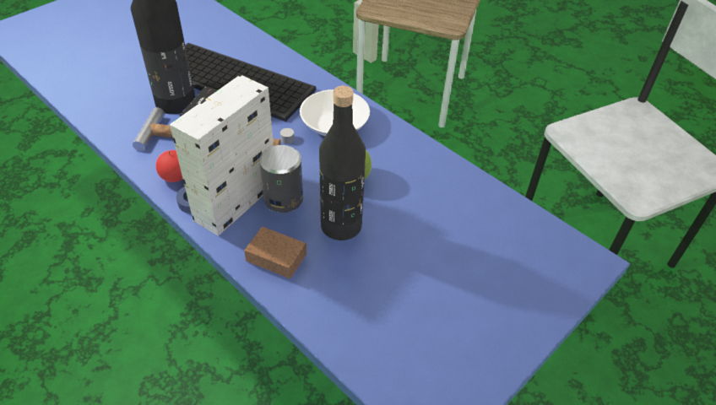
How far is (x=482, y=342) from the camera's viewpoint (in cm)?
99.5

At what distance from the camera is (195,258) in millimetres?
2187

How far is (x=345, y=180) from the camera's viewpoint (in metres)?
1.02

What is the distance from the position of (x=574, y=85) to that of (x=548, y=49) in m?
0.31

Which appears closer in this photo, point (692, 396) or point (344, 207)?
point (344, 207)

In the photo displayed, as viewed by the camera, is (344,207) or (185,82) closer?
(344,207)

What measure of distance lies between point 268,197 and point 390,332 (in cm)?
34.0

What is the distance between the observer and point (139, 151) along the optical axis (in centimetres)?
127.6

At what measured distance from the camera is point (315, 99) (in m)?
1.36

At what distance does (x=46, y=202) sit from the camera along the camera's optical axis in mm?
2347

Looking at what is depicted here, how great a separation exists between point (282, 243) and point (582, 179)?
5.811 feet

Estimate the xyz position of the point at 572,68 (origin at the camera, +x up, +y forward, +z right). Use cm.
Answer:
(64.8, 304.2, 104.0)

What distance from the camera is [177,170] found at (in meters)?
1.18

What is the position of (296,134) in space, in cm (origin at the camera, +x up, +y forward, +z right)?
(14.3, 132.6, -12.9)

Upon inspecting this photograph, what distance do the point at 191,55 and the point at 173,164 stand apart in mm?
416

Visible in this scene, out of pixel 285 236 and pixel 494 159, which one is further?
pixel 494 159

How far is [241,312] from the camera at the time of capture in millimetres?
2042

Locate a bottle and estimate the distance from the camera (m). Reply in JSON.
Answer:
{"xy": [342, 171], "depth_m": 1.006}

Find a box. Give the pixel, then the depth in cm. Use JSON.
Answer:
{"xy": [275, 252], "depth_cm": 106.8}
